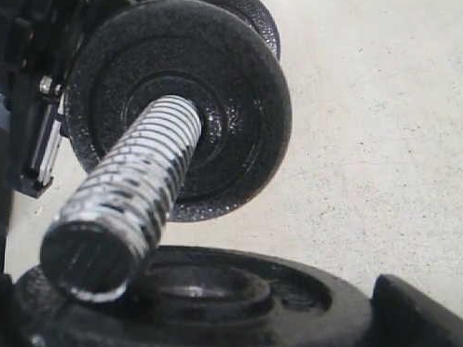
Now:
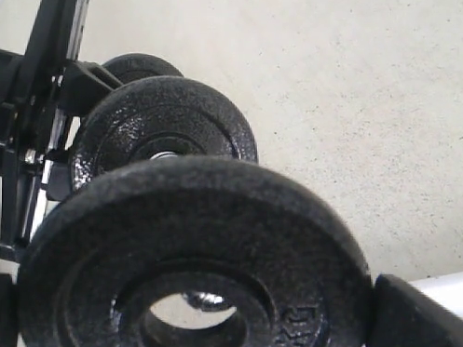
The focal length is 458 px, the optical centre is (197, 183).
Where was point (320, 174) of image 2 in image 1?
[407, 203]
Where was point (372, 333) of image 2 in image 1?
on the gripper
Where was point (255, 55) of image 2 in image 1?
[354, 50]
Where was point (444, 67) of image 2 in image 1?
out of view
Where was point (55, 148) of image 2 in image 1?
moved
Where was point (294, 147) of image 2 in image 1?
[381, 165]
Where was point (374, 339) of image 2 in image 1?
on the gripper
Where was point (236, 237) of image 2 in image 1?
moved
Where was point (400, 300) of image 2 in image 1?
on the gripper
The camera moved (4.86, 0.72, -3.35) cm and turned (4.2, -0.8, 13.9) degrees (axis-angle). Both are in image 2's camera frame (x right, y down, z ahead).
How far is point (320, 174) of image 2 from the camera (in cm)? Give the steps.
In image 1: (407, 203)
Lens distortion: small
With the camera's turn undone = (407, 203) rotated by (-4.2, 0.8, -13.9) degrees = (418, 184)
Parallax in x = 418 - 320 = 98 px
Pixels from centre = 418 - 197 = 221 px
Depth = (focal length * move right - pixels from centre * move ahead) / parallax = (458 * 4.86 - 221 * (-3.35)) / 98 = (2225.88 - (-740.35)) / 98 = 2966.23 / 98 = 30.3 cm
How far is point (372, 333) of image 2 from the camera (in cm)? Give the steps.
In image 1: it moves with the camera, so can't triangulate
Depth ~ 10.5 cm
